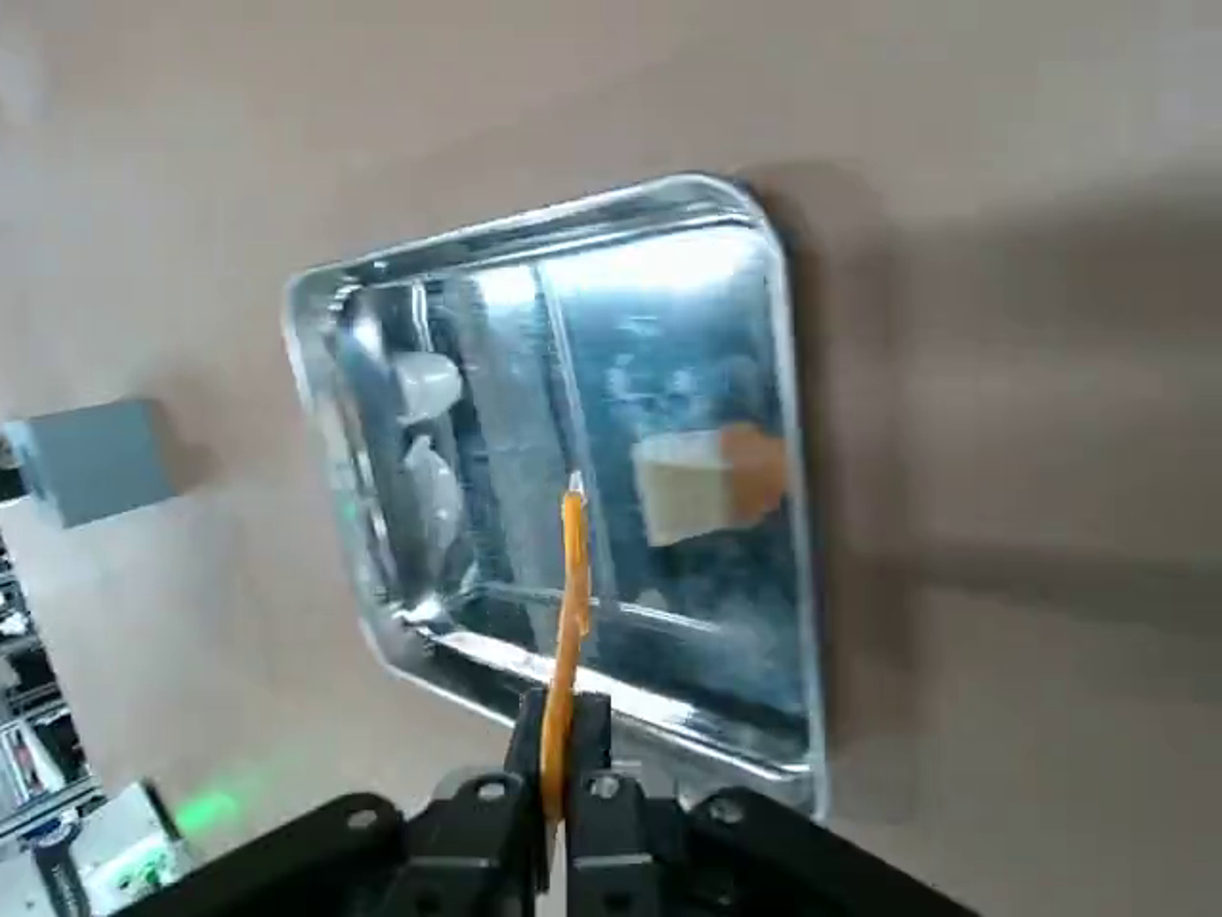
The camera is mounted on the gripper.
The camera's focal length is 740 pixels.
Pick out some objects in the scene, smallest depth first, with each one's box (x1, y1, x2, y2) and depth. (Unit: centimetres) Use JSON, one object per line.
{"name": "silver metal tray", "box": [286, 174, 827, 814], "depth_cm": 31.7}
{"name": "white plastic cup", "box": [393, 352, 462, 426], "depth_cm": 32.7}
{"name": "gray box", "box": [4, 399, 174, 527], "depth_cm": 59.1}

